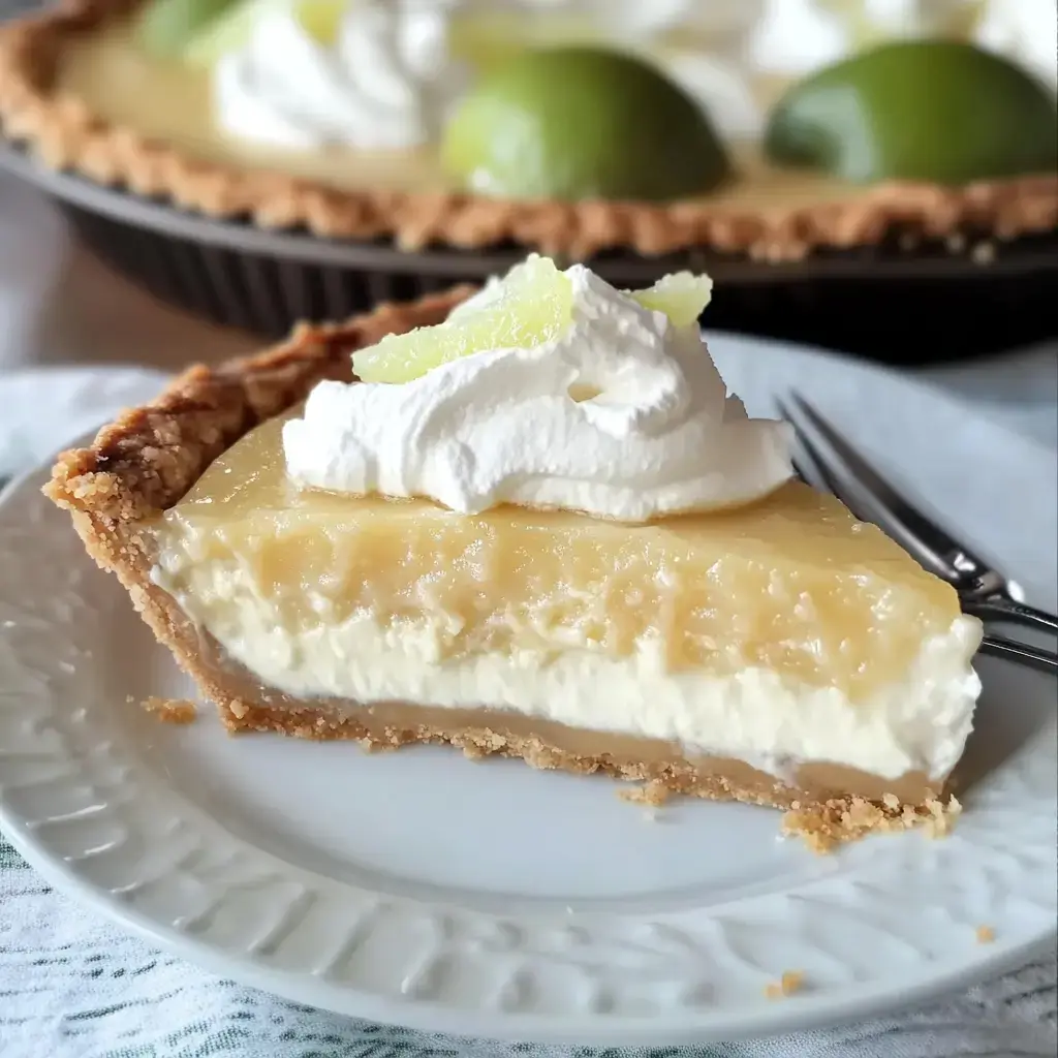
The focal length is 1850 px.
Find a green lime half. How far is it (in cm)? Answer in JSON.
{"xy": [581, 130], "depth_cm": 33.0}
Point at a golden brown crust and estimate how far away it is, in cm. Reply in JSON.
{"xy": [216, 413], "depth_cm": 25.4}
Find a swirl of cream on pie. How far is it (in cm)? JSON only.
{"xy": [550, 423], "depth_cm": 23.1}
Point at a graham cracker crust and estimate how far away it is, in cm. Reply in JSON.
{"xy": [654, 774], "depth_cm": 23.6}
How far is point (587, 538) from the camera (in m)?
0.229
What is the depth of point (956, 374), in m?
0.333
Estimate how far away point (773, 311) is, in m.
0.323
